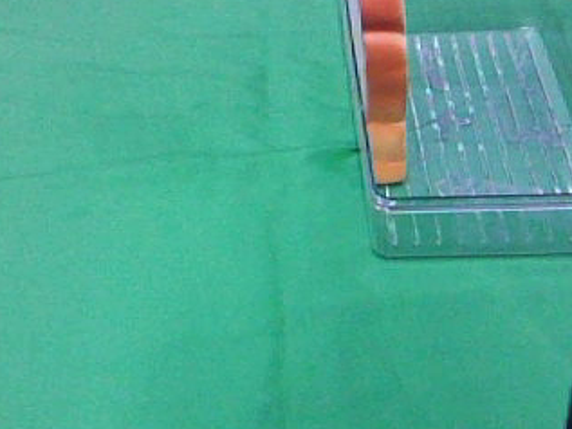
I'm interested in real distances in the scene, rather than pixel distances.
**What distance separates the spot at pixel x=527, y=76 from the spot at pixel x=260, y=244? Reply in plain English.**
Estimated: 199 mm.

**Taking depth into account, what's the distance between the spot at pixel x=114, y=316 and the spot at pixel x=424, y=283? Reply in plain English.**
About 151 mm apart.

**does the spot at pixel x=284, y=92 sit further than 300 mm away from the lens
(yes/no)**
yes

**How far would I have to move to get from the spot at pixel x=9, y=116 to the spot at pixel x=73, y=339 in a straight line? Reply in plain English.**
Looks like 162 mm.

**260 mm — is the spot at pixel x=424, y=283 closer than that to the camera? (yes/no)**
no

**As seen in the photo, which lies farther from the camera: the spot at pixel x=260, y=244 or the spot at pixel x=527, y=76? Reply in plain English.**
the spot at pixel x=527, y=76

